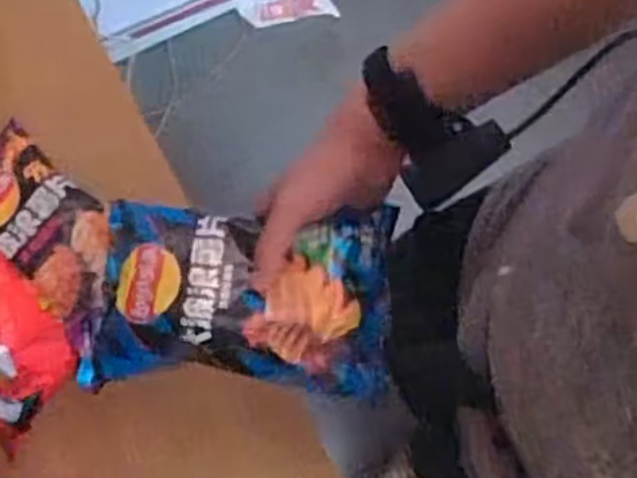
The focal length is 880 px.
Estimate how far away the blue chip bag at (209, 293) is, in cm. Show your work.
Endpoints: (103, 289), (388, 301)
Real span ≈ 19.4 cm
Span in the image = √((388 − 103)² + (301 − 289)²) = 285 px
Depth = focal length × real span ÷ span in the image = 880 × 19.4 ÷ 285 = 59.9 cm
